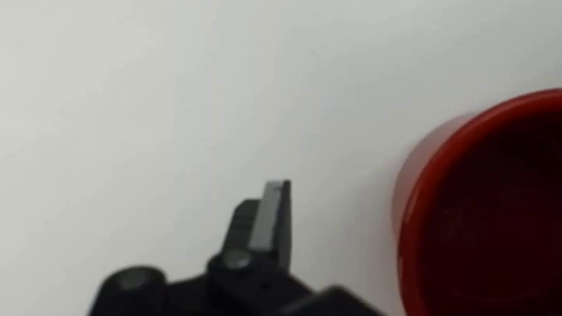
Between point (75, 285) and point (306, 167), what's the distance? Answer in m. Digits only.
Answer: 0.108
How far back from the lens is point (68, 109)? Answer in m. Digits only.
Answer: 0.247
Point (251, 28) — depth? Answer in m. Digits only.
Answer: 0.235
